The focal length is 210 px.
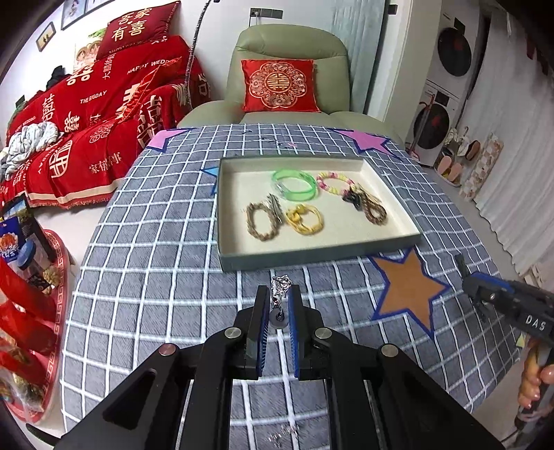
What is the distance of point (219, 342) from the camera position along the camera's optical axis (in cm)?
7.3

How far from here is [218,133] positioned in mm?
502

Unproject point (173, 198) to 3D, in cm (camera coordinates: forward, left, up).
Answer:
(32.2, 17.7, 6.5)

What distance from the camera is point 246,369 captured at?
6.6cm

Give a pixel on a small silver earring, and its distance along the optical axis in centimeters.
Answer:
(278, 289), 13.1 centimeters

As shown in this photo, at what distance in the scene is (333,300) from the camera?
0.765 ft

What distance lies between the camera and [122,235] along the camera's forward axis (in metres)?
0.261

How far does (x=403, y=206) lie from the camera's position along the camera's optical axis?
12.47 inches

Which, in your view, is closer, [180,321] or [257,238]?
[180,321]

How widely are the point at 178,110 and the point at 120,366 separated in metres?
1.020

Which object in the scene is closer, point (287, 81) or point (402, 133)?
point (287, 81)

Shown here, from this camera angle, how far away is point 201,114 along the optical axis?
746mm

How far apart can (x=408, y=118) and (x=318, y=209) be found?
138.1 centimetres

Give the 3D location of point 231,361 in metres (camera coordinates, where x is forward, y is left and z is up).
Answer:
(0.068, 0.018, -0.046)

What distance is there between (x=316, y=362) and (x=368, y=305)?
0.191m

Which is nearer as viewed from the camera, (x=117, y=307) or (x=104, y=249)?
(x=117, y=307)

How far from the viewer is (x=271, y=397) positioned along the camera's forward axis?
0.160m

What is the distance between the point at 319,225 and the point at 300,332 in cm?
22.8
